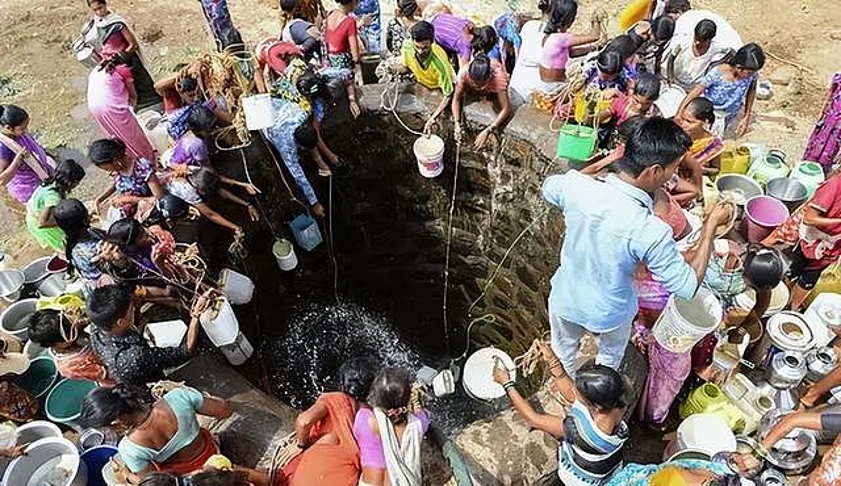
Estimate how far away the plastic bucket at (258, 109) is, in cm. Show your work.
Edge pixels: (257, 94), (257, 130)
Actual size ≈ 25.6 cm
Size in the image = 130 - 94 = 36 px
Focal length ≈ 680 px
Distance = focal length × actual size / size in the image = 680 × 25.6 / 36 = 483.6 cm
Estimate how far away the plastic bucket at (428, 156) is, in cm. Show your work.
Edge pixels: (429, 134), (429, 178)
Actual size ≈ 34.7 cm
Size in the image = 178 - 134 = 44 px
Distance = focal length × actual size / size in the image = 680 × 34.7 / 44 = 536.3 cm
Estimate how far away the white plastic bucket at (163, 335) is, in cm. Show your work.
Edge pixels: (144, 334), (187, 329)
Actual size ≈ 26.0 cm
Size in the image = √((187 - 144)² + (334 - 329)²) = 43 px
Distance = focal length × actual size / size in the image = 680 × 26.0 / 43 = 411.2 cm
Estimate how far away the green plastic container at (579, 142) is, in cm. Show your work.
Edge pixels: (556, 142), (597, 142)
Actual size ≈ 27.3 cm
Size in the image = 597 - 556 = 41 px
Distance = focal length × actual size / size in the image = 680 × 27.3 / 41 = 452.8 cm
